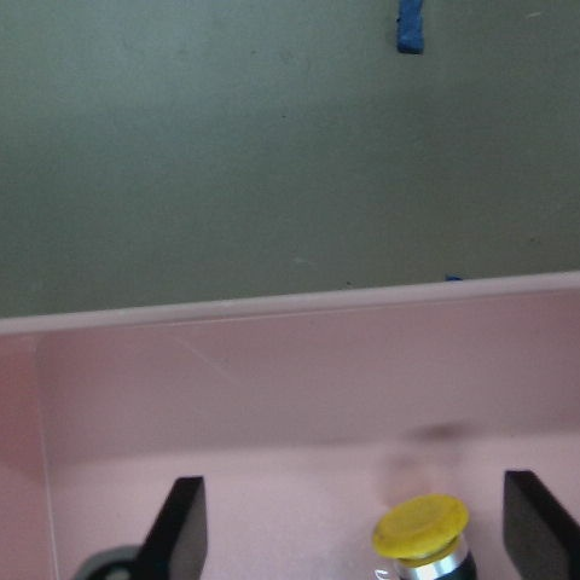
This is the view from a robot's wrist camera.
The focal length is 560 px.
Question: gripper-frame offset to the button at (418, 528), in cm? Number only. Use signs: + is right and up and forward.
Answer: [+2.8, -3.5, +4.5]

